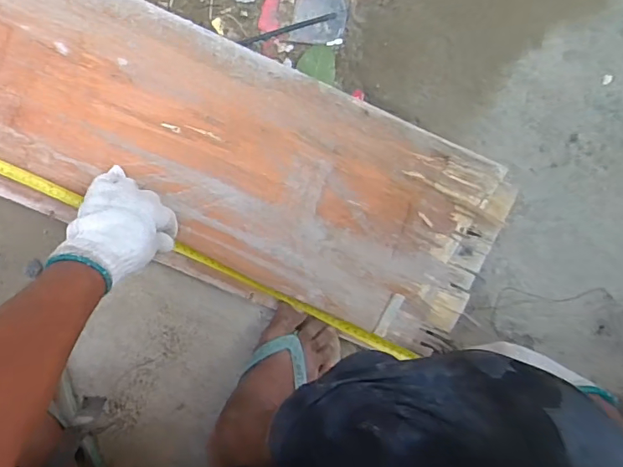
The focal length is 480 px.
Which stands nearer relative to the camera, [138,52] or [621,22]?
[138,52]

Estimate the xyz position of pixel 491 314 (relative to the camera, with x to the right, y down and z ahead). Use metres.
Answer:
(0.254, 0.114, 0.784)

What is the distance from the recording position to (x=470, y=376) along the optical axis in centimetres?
30.0

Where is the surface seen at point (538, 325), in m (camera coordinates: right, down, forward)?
(0.320, 0.130, 0.792)

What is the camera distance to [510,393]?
284 millimetres

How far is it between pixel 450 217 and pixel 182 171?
37.5 cm

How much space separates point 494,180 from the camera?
28.07 inches

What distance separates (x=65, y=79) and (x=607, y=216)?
2.515 feet

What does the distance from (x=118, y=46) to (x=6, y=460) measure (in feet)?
1.572

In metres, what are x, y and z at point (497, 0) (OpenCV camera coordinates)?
(0.245, -0.317, 0.684)

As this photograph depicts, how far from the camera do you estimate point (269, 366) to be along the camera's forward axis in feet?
2.064

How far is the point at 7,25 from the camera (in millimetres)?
539

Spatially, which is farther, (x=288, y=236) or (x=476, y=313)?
(x=476, y=313)

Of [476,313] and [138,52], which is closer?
[138,52]

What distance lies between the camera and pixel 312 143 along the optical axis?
0.642 m

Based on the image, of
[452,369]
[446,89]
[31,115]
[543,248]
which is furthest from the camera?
[543,248]

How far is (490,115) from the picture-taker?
0.715m

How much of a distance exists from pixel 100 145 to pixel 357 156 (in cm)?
34.2

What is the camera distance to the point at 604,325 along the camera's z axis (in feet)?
2.670

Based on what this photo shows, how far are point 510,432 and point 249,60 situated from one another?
502 mm

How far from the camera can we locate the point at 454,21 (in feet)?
2.224

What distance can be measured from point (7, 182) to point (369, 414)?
534 mm

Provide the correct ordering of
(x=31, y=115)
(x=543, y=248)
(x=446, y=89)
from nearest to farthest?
(x=31, y=115) < (x=446, y=89) < (x=543, y=248)
